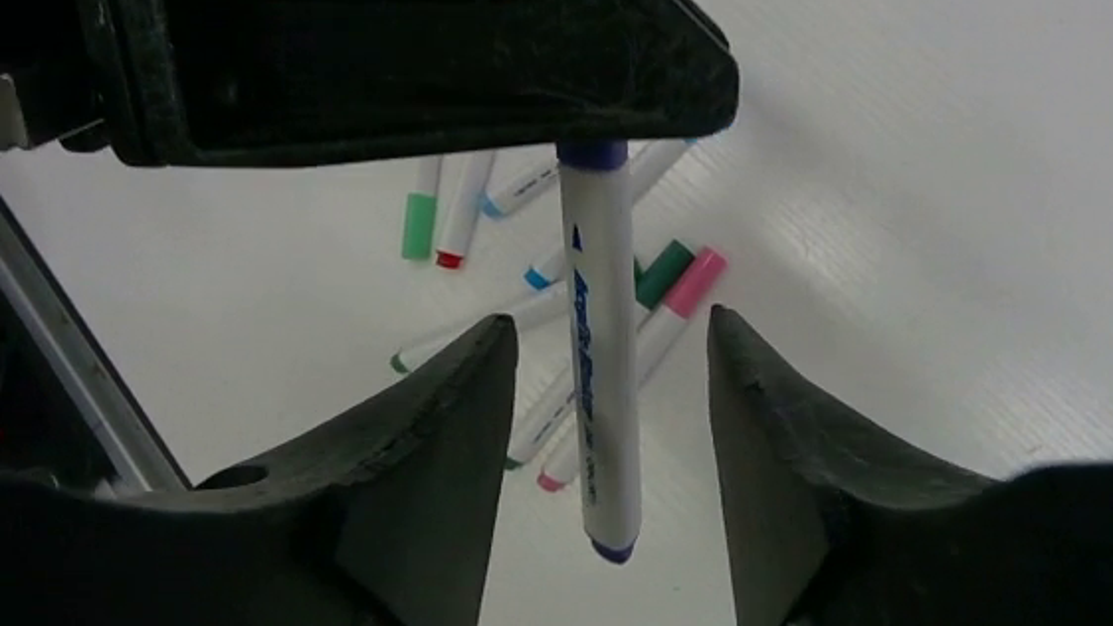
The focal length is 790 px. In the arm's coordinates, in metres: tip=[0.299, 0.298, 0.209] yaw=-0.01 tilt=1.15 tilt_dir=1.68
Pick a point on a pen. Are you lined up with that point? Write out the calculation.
Pen: at (666, 325)
Where the gripper would land if lowered straight down: (610, 328)
Gap right in the image ≈ -0.032 m, ignoring height (the point only appears right of the landing spot because of the viewpoint)
Gap up in the image ≈ 0.025 m
Image right, in the arm's axes = (cos(yaw), sin(yaw)) = (cos(-0.01), sin(-0.01)) = (1.000, -0.010)
Image up, in the arm's axes = (-sin(yaw), cos(yaw)) = (0.010, 1.000)
Move = gap right * image right + gap up * image up = -0.032 * (1.000, -0.010) + 0.025 * (0.010, 1.000) = (-0.032, 0.025) m
Target = tip + move = (0.299, 0.298) + (-0.032, 0.025) = (0.267, 0.323) m
Length of the move = sqrt((-0.032)^2 + 0.025^2) = 0.041 m
Lined up (within 0.02 m)? 0.041 >= 0.02, so no
